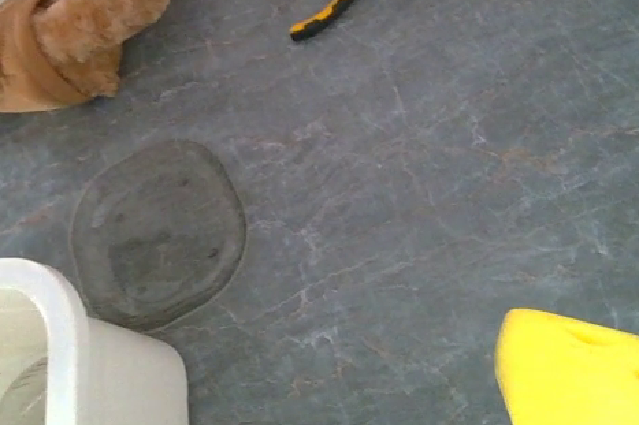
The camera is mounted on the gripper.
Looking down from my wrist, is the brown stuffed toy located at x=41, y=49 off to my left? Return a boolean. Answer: True
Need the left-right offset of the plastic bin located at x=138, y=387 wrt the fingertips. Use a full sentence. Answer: Measured left/right from the fingertips, the plastic bin located at x=138, y=387 sits 6 cm to the left.
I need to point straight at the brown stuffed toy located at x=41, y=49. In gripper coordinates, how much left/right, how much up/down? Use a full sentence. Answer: Move the gripper 17 cm to the left and 6 cm down.
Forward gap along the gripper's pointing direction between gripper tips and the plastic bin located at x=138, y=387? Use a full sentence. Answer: Along the gripper's pointing direction, the plastic bin located at x=138, y=387 lies ahead of the fingertips by 14 cm.
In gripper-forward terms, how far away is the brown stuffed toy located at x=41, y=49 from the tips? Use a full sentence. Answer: Depth-wise, along the approach, the brown stuffed toy located at x=41, y=49 lies in front of the fingers by 35 cm.
